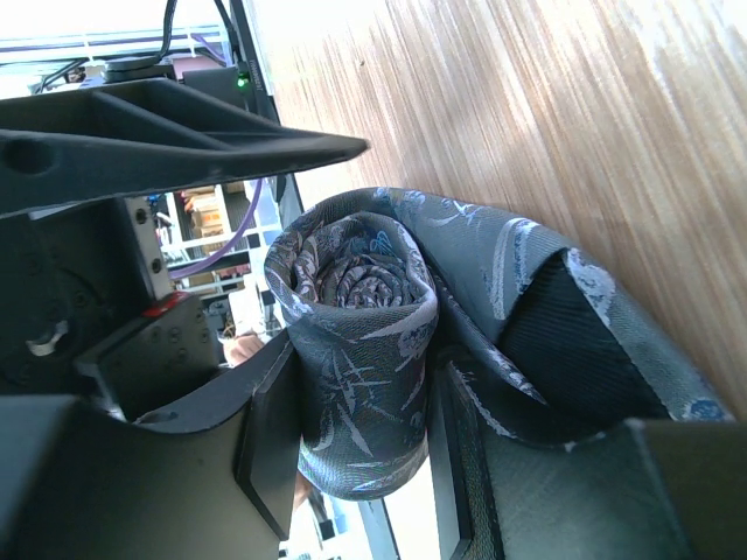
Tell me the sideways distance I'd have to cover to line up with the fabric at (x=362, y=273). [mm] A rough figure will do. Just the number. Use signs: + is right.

-1

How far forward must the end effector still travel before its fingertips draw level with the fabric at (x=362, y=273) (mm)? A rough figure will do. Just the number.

8

